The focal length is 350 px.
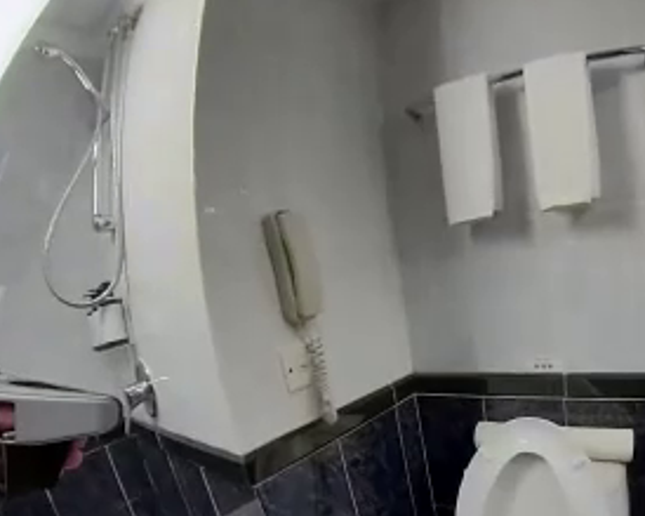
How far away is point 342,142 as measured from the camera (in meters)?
0.955

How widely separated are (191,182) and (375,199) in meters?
0.503

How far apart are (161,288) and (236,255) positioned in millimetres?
211

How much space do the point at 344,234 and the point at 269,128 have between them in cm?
29.3

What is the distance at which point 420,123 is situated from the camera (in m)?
0.998

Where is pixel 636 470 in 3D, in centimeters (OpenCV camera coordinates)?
(71.6, 49.0, 51.3)

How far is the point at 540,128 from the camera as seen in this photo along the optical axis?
0.683 meters

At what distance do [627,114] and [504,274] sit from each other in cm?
48.4

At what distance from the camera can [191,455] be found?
791mm

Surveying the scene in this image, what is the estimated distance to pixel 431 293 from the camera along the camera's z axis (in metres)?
0.957

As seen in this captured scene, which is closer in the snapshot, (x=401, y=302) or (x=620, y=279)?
(x=620, y=279)

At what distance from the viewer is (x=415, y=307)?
3.272ft

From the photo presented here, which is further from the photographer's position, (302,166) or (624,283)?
(302,166)

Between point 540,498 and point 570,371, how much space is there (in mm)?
321

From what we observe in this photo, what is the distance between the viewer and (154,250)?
817 mm

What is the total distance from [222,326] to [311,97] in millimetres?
565

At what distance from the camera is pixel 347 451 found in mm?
774

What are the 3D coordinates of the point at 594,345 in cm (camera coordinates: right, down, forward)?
(60.4, 17.7, 63.0)

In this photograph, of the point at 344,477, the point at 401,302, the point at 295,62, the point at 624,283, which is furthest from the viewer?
the point at 401,302

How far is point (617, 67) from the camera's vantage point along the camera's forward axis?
620mm

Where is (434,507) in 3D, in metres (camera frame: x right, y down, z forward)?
(0.308, 0.810, 0.948)

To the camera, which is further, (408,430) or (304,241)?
(408,430)

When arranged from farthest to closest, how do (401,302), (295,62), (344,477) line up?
(401,302) > (295,62) > (344,477)
